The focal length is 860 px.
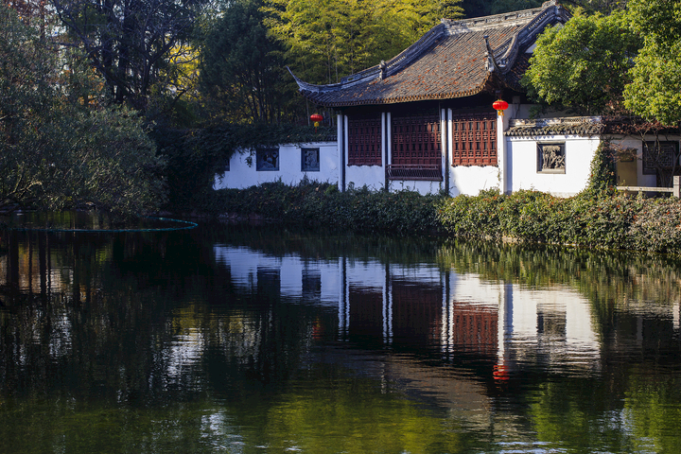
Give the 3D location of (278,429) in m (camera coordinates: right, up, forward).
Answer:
(-0.41, -1.34, 5.75)

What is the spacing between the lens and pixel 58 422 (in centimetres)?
588

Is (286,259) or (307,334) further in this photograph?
(286,259)

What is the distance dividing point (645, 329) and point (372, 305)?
10.7 feet

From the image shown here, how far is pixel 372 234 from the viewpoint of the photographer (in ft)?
69.6

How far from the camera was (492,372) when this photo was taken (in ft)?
24.1

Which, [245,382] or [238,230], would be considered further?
[238,230]

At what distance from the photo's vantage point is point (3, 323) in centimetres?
943

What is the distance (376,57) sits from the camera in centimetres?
2820

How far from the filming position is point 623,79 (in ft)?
60.5

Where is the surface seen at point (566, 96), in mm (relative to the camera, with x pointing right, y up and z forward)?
(4927, 2867, 18864)

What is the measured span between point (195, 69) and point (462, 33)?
586 inches

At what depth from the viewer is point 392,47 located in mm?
28390

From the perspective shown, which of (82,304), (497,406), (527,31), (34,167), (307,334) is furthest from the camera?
(527,31)

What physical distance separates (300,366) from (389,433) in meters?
2.02

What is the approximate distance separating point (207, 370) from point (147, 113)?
2313 cm

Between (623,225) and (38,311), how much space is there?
10791 mm

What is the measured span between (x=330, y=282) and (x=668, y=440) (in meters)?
7.69

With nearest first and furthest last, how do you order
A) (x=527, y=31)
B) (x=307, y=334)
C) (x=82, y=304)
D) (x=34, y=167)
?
(x=307, y=334) → (x=82, y=304) → (x=34, y=167) → (x=527, y=31)

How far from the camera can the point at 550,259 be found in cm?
1522

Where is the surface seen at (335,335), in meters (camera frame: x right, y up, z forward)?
(-0.06, -1.12, 8.94)

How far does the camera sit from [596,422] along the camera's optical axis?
590 cm

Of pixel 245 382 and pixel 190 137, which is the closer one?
pixel 245 382
